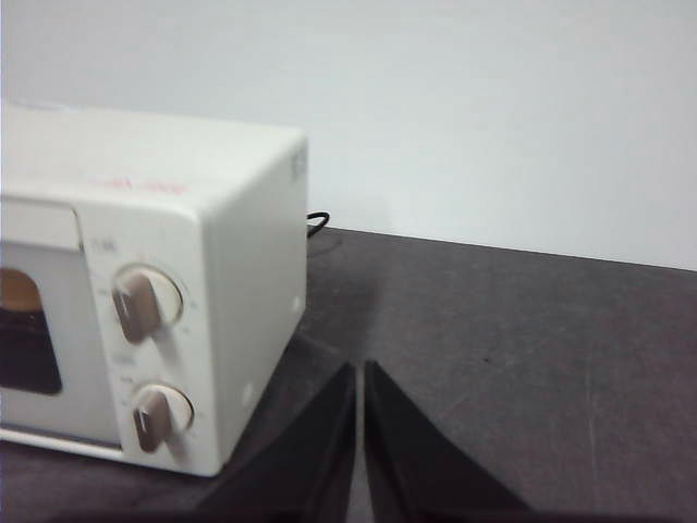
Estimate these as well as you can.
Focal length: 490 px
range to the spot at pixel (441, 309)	22.3 inches
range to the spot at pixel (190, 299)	9.9 inches
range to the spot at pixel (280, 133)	15.4 inches
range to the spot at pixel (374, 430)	3.9 inches
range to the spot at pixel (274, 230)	13.7 inches
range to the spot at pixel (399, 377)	17.8 inches
